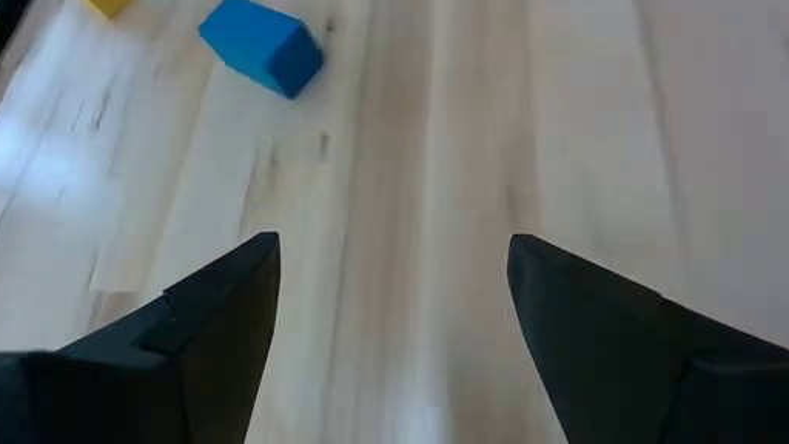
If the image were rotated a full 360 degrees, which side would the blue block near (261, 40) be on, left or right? Left
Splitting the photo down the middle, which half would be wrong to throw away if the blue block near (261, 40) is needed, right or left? Left
